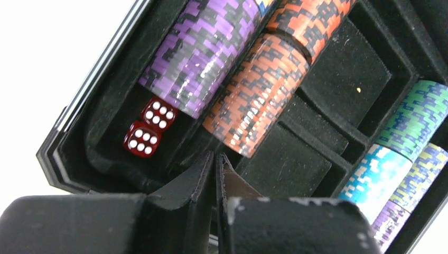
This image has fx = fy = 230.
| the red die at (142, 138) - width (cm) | 2 |
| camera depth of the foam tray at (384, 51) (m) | 0.19 |
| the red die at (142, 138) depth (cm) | 13 |
